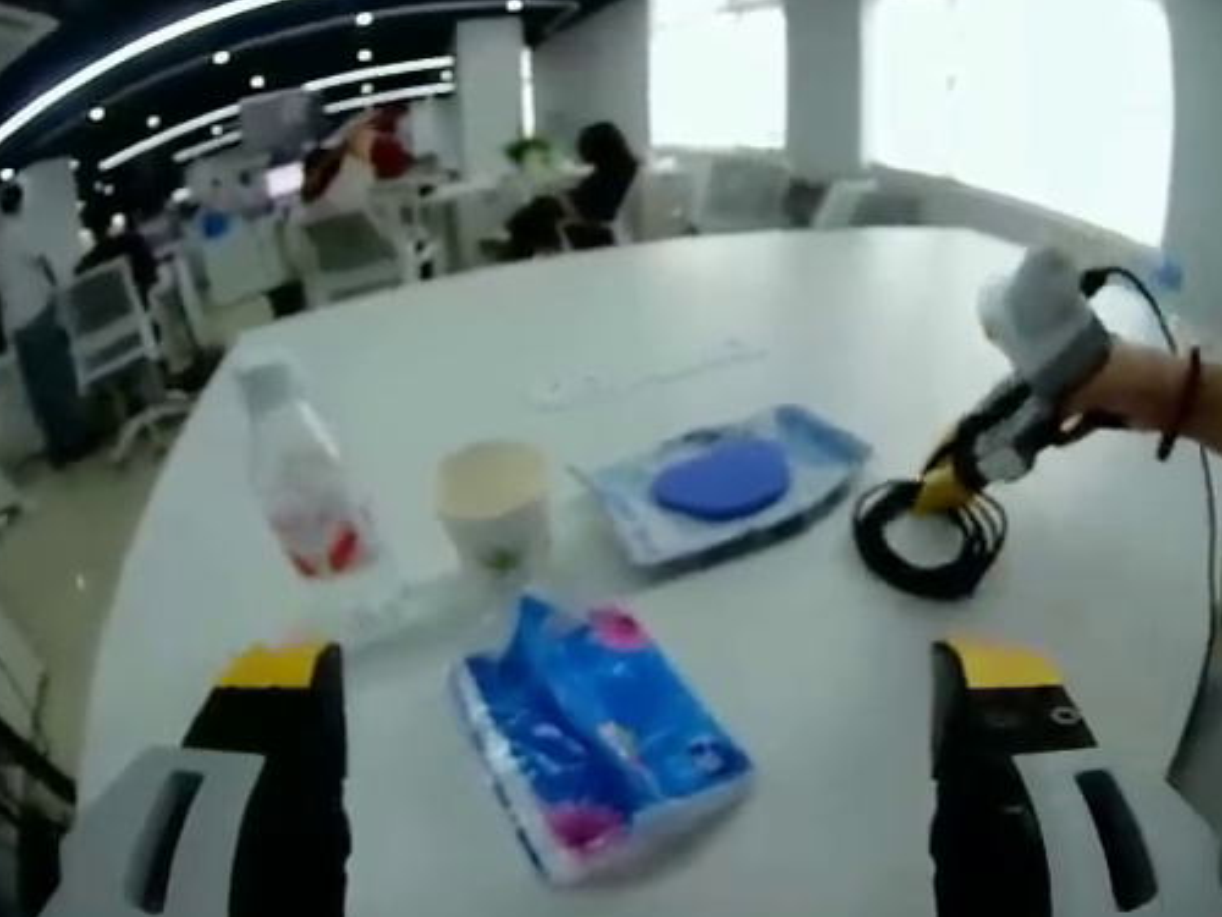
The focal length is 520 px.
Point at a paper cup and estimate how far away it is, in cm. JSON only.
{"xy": [492, 490], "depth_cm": 27.1}
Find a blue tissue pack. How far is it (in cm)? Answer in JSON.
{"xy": [604, 759], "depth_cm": 18.5}
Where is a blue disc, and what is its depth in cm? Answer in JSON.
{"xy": [741, 478], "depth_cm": 37.4}
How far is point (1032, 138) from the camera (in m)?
1.53
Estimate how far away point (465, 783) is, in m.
0.19
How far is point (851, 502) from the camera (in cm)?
36.0
